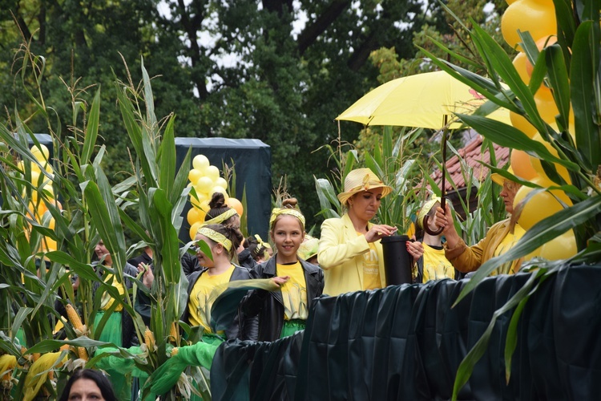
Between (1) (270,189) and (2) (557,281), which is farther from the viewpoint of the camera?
(1) (270,189)

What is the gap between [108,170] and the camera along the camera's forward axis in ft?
101

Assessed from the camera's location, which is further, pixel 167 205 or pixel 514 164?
pixel 167 205

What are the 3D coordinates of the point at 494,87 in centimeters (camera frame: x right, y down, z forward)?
(54, -31, 435)

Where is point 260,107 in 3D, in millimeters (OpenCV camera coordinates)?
(-866, -1981, 33798)

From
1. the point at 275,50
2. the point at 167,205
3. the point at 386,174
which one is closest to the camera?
the point at 167,205

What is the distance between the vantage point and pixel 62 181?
895 centimetres

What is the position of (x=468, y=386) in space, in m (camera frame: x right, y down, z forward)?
(0.43, 0.48, 4.09)

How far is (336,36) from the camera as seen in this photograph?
3936 centimetres

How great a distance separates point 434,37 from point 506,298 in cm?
2379

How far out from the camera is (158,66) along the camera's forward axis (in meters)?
34.3

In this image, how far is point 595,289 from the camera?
3416 millimetres

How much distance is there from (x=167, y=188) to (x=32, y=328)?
1.58 metres

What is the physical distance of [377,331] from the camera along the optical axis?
15.7 ft

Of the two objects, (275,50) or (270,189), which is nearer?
(270,189)

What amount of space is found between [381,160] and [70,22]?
25933mm

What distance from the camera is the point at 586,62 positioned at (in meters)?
3.95

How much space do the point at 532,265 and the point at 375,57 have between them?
24909mm

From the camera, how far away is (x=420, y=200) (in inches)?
458

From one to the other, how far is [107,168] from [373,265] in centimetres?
2231

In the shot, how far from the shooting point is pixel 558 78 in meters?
4.05

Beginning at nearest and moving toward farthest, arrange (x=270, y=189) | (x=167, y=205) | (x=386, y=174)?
(x=167, y=205) → (x=386, y=174) → (x=270, y=189)

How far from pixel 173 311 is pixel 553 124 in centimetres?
351
